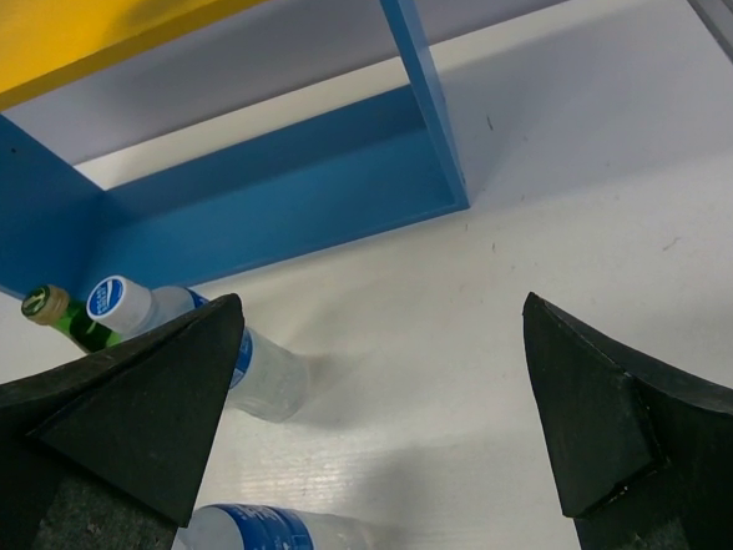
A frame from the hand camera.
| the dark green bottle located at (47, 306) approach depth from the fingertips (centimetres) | 10.4 |
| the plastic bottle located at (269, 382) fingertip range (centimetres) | 27.9 |
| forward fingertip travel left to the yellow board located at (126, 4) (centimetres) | 26.2 |
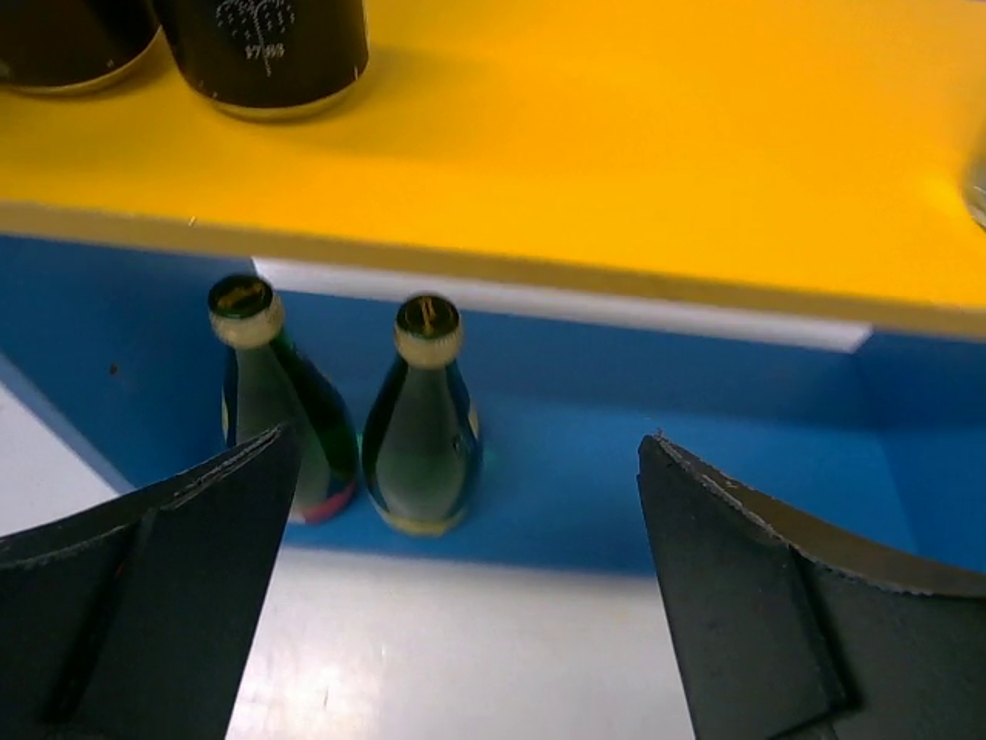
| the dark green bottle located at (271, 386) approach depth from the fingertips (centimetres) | 8.4 |
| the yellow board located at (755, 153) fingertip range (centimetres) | 13.7 |
